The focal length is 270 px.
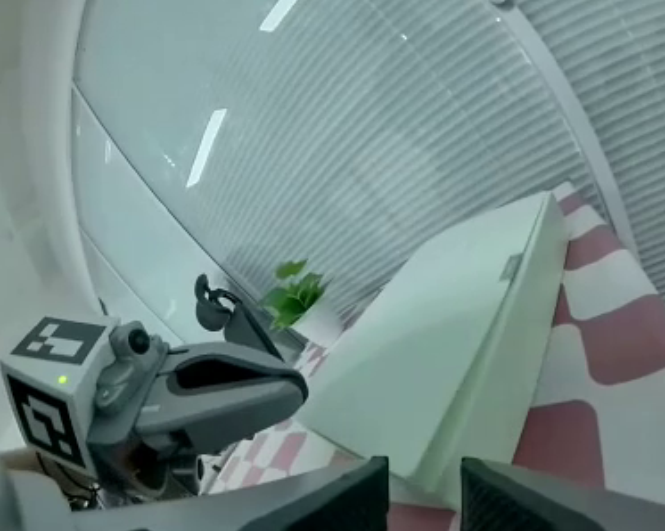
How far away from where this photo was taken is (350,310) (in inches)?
29.75

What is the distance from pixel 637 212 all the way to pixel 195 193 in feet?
3.954

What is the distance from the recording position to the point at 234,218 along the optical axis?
0.906m

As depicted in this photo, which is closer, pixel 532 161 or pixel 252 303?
pixel 532 161

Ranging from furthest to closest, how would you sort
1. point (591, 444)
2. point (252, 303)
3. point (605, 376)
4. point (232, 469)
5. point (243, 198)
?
point (252, 303), point (243, 198), point (232, 469), point (605, 376), point (591, 444)

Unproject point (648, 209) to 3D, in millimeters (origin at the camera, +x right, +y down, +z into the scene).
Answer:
(579, -154, 300)

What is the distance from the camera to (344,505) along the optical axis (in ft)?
0.211

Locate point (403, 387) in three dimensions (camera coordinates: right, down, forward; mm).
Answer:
(39, 70, 140)

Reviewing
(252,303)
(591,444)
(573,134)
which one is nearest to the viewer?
(591,444)

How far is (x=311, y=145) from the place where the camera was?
65.1cm

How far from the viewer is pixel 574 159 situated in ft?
1.208

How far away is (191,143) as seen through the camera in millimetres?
829

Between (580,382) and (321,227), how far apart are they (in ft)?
2.280

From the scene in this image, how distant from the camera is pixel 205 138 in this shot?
2.596 feet

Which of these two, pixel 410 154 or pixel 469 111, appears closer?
pixel 469 111

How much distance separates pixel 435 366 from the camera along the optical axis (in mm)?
137

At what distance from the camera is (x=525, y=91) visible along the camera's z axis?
37.3cm

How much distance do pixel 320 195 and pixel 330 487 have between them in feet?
2.252

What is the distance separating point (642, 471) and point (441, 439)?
0.336 ft

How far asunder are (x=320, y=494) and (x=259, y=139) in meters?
0.780

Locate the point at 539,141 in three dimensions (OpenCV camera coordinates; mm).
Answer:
(356, -253, 395)

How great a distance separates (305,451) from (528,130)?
0.641 meters
